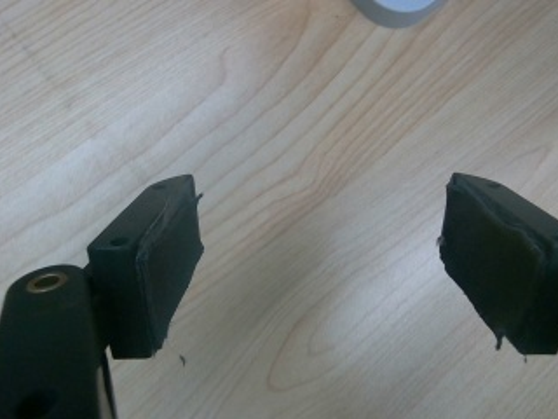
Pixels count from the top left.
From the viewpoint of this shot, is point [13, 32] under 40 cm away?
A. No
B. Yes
B. Yes
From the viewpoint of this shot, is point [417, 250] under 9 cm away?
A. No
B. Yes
A. No
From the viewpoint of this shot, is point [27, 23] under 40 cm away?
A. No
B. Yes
B. Yes
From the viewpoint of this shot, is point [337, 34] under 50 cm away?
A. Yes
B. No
A. Yes
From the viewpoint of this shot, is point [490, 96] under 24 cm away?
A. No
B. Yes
B. Yes
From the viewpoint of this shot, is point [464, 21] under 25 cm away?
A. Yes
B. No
A. Yes
